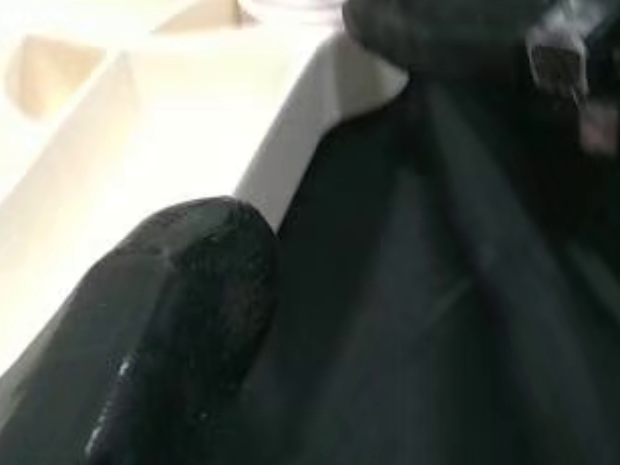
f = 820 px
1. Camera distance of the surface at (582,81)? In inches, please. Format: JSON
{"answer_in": 6.0}
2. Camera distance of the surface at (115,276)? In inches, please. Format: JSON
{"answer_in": 3.0}
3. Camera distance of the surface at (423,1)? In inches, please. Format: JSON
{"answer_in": 7.2}
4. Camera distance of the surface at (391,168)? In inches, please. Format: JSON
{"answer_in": 8.8}
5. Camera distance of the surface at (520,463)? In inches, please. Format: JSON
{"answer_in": 6.9}
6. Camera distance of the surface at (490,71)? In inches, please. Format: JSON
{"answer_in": 6.9}
